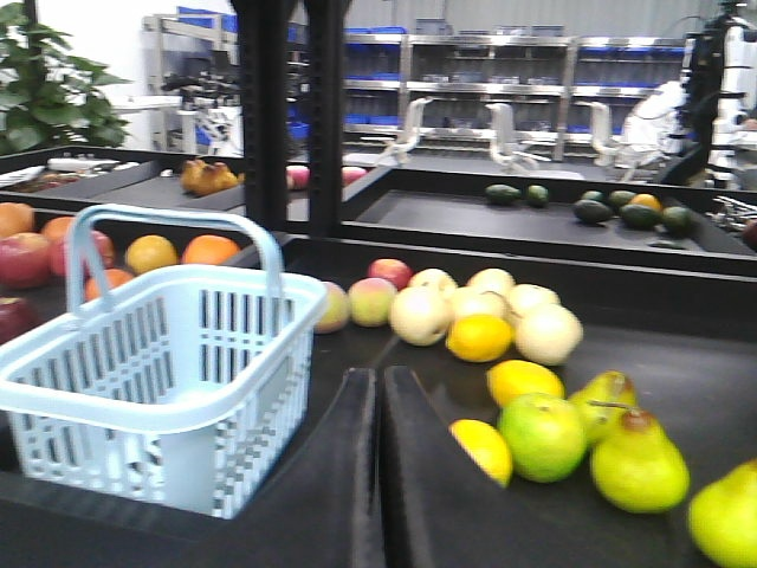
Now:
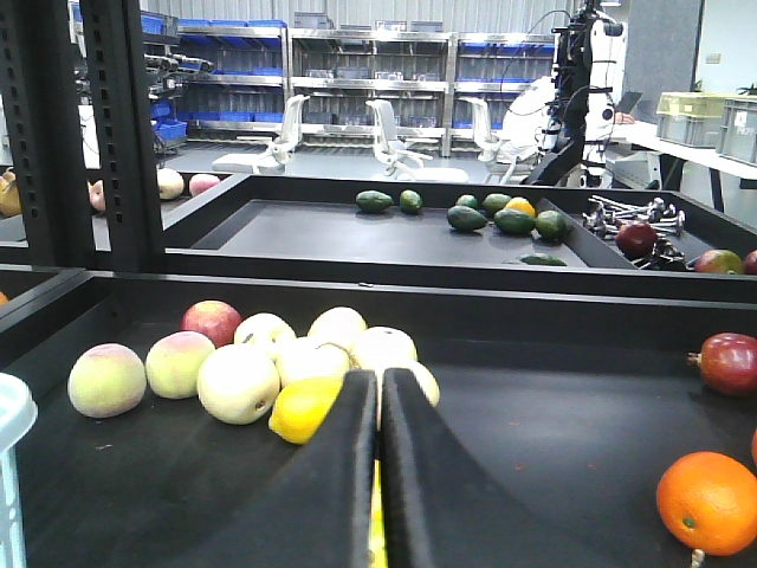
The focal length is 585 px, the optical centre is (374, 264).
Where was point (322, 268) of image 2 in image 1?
[470, 241]
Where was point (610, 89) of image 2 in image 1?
[743, 94]
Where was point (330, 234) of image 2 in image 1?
[467, 220]
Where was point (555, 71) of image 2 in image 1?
[686, 76]
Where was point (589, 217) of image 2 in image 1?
[714, 215]
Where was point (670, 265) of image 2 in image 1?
out of view
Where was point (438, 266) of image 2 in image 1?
[572, 245]
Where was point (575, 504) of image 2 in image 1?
[695, 418]
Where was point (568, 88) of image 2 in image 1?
[698, 93]
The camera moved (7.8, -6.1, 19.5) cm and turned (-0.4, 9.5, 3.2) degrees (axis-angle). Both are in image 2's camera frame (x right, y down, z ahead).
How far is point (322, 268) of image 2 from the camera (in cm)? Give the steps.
Match in image 1: (470, 241)
Lens distortion: small
Corrected for the turn = (470, 241) rotated by (0.4, -9.5, -3.2) degrees = (371, 235)
Parallax in x = 371 - 322 = 49 px
Pixels from centre = 371 - 374 = -3 px
Depth = (focal length × move right - pixels from centre × move ahead) / parallax = (585 × 7.8 - (-3) × 19.5) / 49 = (4563 - (-58.5)) / 49 = 4621.5 / 49 = 94.3 cm
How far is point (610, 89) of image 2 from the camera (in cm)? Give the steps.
Match in image 1: (743, 94)
Lens distortion: small
Corrected for the turn = (743, 94) rotated by (0.4, -9.5, -3.2) degrees = (611, 88)
Parallax in x = 611 - 610 = 1 px, too small to triangulate
Depth by eye ≈ 221.8 cm
